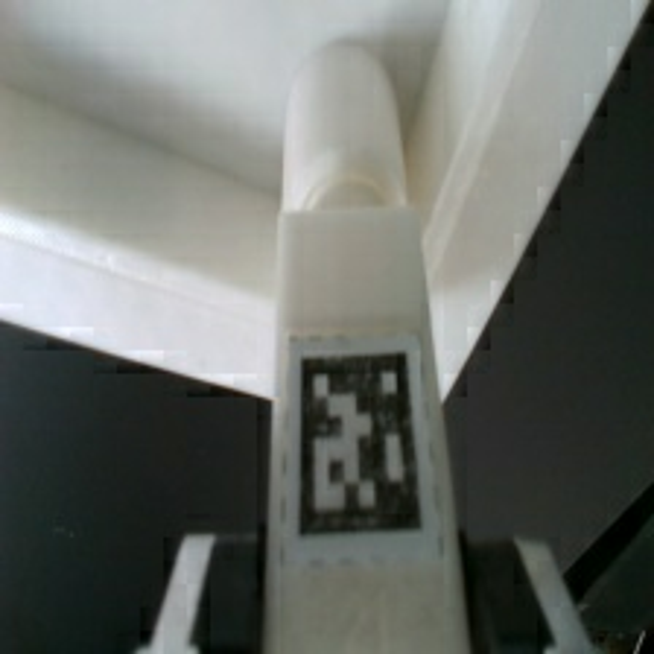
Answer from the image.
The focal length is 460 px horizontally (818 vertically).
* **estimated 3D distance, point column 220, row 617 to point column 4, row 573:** 0.27 m
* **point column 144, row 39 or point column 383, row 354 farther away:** point column 144, row 39
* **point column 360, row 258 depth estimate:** 0.09 m
